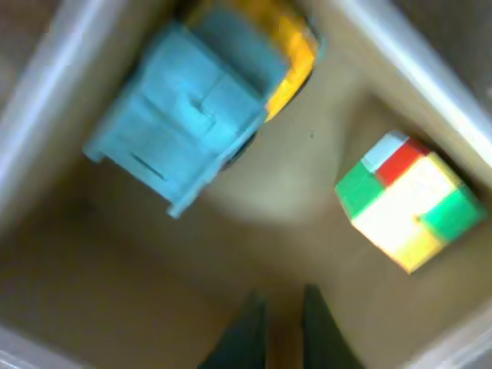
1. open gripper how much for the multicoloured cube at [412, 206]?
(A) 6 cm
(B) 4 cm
A
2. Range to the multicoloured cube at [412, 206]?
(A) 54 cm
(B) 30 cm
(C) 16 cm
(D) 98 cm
C
